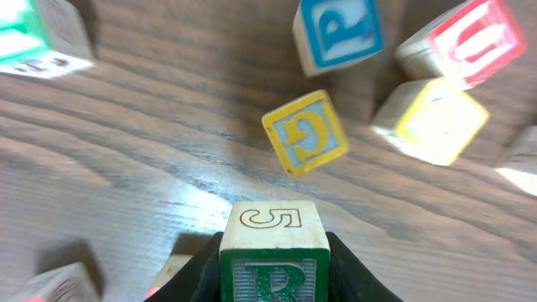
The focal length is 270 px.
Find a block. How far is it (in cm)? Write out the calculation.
Position in the image: (274, 247)
Edge pixels: (220, 251), (330, 251)
Span in pixels = 330 − 220 = 110 px
True span ≈ 3.0 cm
Depth = focal length × true span / span in pixels = 270 × 3.0 / 110 = 7.4 cm
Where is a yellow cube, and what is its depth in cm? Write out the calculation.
Position in the image: (431, 117)
Edge pixels: (394, 91), (464, 146)
Span in pixels = √((464 − 394)² + (146 − 91)²) = 89 px
True span ≈ 4.2 cm
Depth = focal length × true span / span in pixels = 270 × 4.2 / 89 = 12.7 cm
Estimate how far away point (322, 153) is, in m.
0.121
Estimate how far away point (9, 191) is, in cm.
15.2
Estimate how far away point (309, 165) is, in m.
0.121
